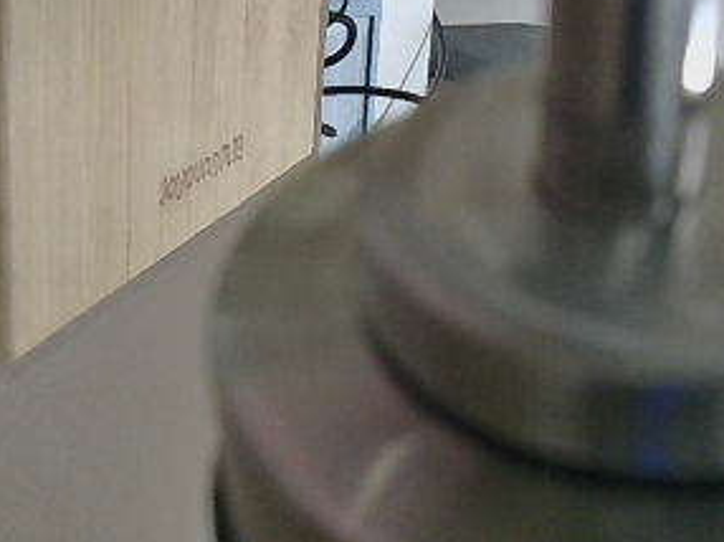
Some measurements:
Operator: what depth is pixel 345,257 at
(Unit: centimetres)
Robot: 14.4 cm.
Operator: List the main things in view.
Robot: round metallic object, wooden panel, black cables, greyish surface
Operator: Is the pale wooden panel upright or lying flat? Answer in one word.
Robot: Upright
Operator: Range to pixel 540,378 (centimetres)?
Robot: 11.6 cm.
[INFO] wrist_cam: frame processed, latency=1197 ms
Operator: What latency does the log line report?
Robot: 1197 ms
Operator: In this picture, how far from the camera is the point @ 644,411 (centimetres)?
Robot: 11.3 cm.
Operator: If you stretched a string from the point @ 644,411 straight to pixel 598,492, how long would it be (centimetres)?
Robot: 1.1 cm.
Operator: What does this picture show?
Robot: A blurry, shiny round metallic object with a stem fills the foreground, with a pale wooden panel on a greyish surface and some black cables behind it.
